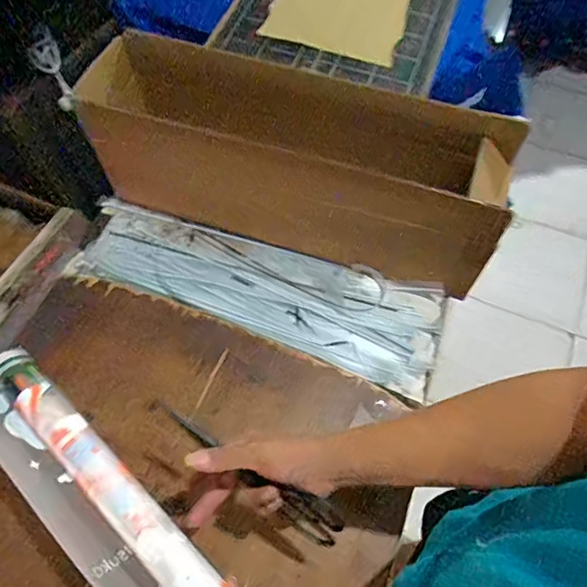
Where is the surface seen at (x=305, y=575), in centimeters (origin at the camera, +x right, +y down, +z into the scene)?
(1.4, 34.3, 59.9)

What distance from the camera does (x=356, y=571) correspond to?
594mm

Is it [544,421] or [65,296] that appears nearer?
[544,421]

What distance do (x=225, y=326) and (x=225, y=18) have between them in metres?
1.094

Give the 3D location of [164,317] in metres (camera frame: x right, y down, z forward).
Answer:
(-0.196, 0.037, 0.751)

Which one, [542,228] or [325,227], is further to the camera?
[542,228]

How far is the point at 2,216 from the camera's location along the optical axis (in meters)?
1.068

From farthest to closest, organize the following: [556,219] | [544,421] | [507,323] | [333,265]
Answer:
[556,219], [507,323], [333,265], [544,421]

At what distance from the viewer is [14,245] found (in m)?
1.017

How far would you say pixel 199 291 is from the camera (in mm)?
777

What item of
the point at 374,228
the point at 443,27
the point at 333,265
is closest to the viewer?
the point at 374,228

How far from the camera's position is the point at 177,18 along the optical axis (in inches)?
61.51

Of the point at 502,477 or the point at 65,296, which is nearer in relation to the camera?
the point at 502,477

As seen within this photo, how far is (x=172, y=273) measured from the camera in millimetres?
792

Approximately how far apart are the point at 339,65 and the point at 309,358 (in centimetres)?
93.3

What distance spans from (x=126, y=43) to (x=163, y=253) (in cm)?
31.9

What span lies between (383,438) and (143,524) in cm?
23.4

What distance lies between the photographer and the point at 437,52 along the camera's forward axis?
1.366 meters

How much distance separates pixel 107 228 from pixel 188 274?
0.171 meters

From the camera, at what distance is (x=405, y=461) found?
0.441 meters

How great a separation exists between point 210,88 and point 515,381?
59.8 centimetres

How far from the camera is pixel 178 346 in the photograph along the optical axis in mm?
724

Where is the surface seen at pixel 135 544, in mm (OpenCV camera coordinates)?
(-144, 229, 449)
